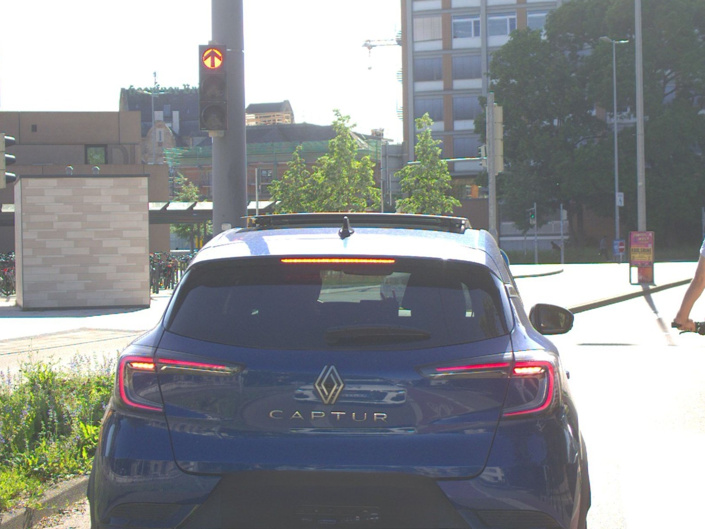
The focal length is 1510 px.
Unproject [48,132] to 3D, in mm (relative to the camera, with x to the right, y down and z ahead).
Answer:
(-13970, -6010, 69133)

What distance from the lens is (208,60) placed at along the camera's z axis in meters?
14.2

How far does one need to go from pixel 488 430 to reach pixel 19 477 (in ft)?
14.0

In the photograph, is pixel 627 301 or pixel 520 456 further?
pixel 627 301

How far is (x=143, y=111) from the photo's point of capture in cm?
7019

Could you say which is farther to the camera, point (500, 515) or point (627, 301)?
point (627, 301)

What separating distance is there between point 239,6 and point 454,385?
32.1 ft

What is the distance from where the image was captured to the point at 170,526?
5.05m

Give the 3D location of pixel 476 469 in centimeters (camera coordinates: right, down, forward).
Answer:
(41, 66, 494)

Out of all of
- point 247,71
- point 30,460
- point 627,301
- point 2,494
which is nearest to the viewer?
point 2,494

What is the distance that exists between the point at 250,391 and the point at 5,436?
10.5ft

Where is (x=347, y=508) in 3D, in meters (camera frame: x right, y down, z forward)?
(-0.02, 0.79, 4.94)

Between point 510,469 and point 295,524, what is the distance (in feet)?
2.39

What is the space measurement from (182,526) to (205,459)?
231 millimetres

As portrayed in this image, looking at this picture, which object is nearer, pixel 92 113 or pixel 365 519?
pixel 365 519

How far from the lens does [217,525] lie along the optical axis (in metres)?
4.94

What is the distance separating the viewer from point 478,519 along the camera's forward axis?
16.1ft

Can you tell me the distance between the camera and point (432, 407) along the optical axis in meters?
4.94

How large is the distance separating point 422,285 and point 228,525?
3.41ft

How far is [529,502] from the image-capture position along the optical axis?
493 centimetres

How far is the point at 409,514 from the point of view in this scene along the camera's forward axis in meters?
4.96

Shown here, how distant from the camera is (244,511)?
4981mm

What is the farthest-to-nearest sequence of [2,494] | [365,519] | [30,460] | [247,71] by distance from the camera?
[247,71]
[30,460]
[2,494]
[365,519]
